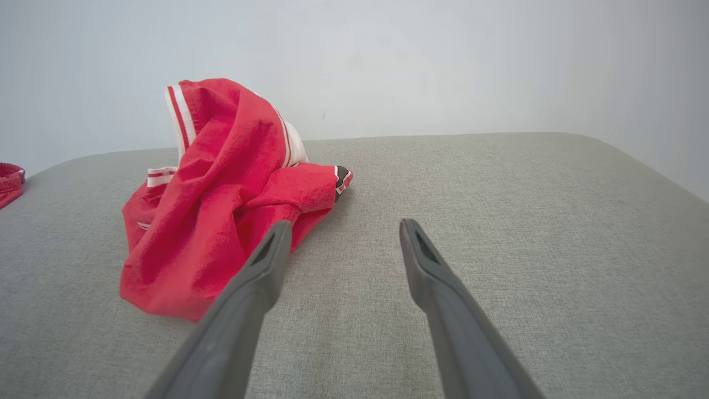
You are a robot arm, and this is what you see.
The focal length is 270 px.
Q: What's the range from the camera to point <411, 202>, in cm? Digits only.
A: 27.6
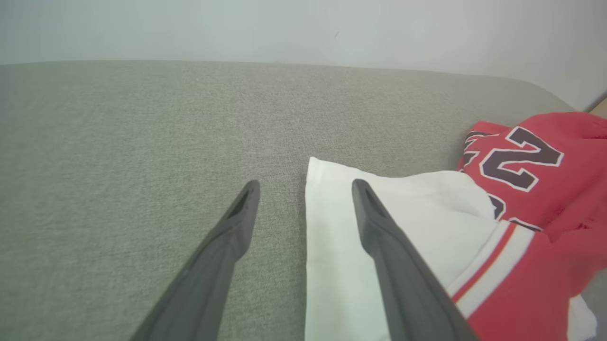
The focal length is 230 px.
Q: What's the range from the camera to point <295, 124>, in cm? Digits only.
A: 22.5
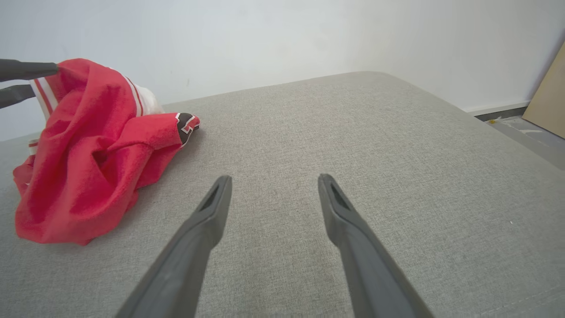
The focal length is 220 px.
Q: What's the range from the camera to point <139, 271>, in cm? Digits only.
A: 17.9
